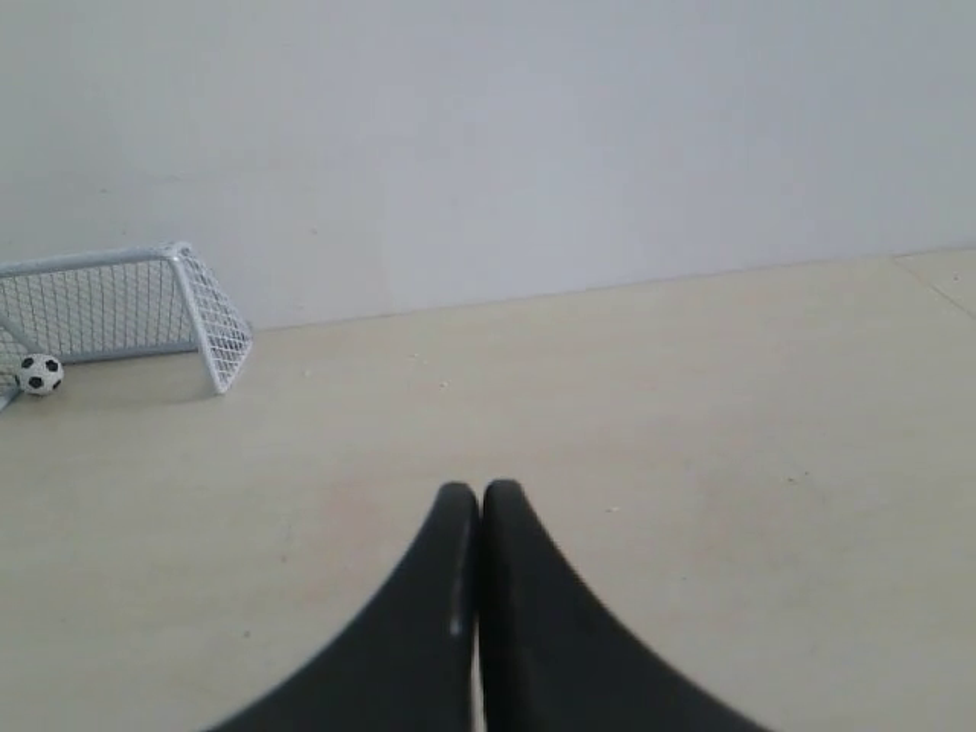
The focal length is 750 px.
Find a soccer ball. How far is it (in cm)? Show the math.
Pixel: (38, 374)
Endpoints: (39, 354), (39, 395)
Size in pixels = 395 - 354 = 41 px
Physical size ≈ 3.7 cm
Distance = focal length * physical size / size in pixels = 750 * 3.7 / 41 = 67.7 cm
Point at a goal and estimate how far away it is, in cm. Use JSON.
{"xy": [127, 304], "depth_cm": 64.6}
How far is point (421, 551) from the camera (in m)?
0.092
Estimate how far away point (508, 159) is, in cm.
62.2
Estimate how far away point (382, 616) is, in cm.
7.8
